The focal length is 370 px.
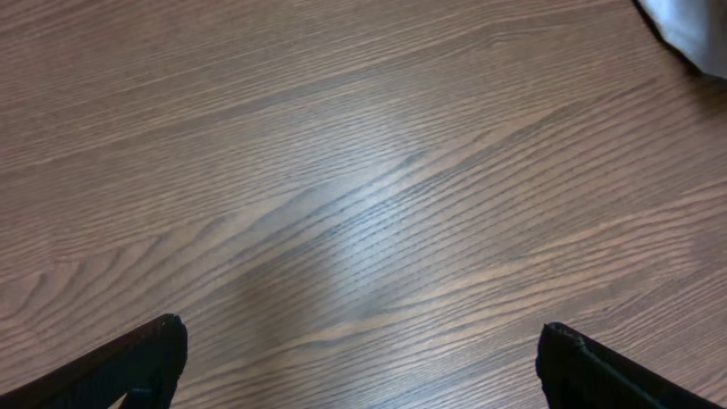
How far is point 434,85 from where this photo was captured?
352 millimetres

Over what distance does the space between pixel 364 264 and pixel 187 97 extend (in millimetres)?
216

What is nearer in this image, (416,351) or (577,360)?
(577,360)

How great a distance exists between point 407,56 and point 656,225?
292mm

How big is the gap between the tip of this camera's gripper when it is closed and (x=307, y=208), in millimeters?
237

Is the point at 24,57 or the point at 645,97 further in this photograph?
the point at 645,97

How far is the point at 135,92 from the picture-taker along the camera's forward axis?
12.75 inches

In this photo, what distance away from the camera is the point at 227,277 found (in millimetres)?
311

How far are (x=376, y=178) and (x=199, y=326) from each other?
19.5 centimetres

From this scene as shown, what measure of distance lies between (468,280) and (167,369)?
282 mm

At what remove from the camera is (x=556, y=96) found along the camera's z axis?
363 millimetres

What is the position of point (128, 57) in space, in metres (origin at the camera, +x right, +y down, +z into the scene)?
(-0.212, -0.133, 0.327)

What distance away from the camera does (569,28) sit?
375mm

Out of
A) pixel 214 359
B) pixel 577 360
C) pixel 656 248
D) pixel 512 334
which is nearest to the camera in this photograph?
pixel 577 360

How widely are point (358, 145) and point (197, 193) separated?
147mm

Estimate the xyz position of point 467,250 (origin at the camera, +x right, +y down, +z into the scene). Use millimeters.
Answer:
(93, 41, 334)

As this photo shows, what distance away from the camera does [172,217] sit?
313mm

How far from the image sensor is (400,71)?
351mm

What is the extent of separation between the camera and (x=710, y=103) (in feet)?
1.244

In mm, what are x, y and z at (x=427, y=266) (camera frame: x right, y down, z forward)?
(56, 54, 328)

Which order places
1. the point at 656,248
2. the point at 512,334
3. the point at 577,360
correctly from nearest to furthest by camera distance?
1. the point at 577,360
2. the point at 512,334
3. the point at 656,248

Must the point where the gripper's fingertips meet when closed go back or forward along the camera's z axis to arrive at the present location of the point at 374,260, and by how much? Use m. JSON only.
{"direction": "forward", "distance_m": 0.229}

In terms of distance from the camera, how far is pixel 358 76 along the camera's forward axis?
1.135 ft

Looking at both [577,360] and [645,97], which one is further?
[645,97]

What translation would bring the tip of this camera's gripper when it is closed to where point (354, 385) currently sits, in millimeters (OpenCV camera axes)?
(-7, 118, 214)

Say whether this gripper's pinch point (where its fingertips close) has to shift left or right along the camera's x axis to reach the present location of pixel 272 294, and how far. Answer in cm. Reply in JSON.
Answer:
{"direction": "left", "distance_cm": 7.8}

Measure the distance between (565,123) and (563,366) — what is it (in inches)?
13.25
